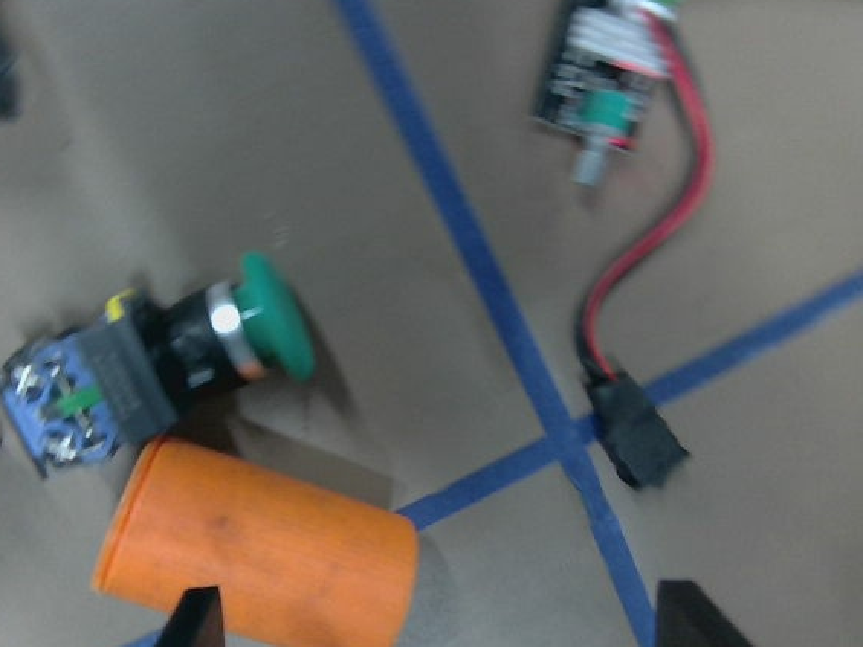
Assuming the camera doesn't move, which way should the green button at (260, 321) be pushed sideways so it sits in the horizontal centre of the image?

Right.

To increase the distance from the green button at (260, 321), which vertical direction in the image should the gripper take?

Down.

Keeping the gripper fixed, does the orange cylinder at (260, 554) need to slide rightward to come in line with it? Answer yes or no.

Yes.

Does pushing the gripper 2 centimetres ahead make its fingertips undershoot the green button at (260, 321)? Answer yes or no.

Yes.

is the green button at (260, 321) down or up from the orange cylinder at (260, 554) in the photo? one word answer

Up.

